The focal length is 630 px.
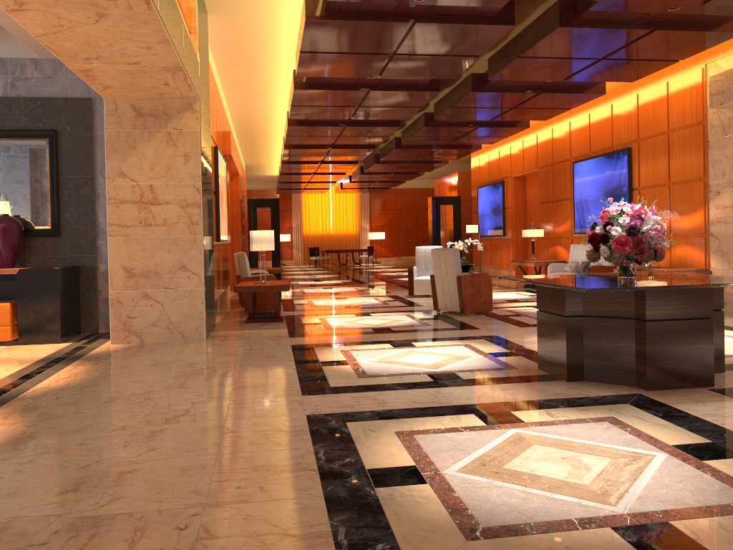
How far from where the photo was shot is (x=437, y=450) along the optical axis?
3.29m

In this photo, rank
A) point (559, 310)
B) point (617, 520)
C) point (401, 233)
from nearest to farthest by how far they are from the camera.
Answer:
point (617, 520) < point (559, 310) < point (401, 233)

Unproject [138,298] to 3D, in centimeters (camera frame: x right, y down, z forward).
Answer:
(-256, 55, 711)

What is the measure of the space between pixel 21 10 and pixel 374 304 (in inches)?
296

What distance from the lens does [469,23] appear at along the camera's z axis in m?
6.48

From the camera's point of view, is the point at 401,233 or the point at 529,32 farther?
the point at 401,233

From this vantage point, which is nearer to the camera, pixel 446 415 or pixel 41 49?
pixel 446 415

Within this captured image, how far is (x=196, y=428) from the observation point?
3772 millimetres

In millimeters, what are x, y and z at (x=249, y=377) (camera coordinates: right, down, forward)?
(-959, 1044, 5197)

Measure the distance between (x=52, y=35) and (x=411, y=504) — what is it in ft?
14.4

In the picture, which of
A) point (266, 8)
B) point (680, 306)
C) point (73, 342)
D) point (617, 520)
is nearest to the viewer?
point (617, 520)

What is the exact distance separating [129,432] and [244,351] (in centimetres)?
268

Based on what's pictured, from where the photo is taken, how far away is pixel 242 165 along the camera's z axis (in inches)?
845

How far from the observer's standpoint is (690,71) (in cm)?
926

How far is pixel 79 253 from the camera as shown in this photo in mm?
7998

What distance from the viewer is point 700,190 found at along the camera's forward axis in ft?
29.8

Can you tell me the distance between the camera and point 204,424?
386 cm

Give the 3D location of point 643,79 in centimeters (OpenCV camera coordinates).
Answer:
(455, -279, 1043)

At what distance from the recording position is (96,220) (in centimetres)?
805

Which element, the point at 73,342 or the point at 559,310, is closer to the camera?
the point at 559,310

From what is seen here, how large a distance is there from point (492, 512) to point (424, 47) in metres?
5.78

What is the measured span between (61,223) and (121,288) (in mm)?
1602

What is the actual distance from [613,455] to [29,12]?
4.64m
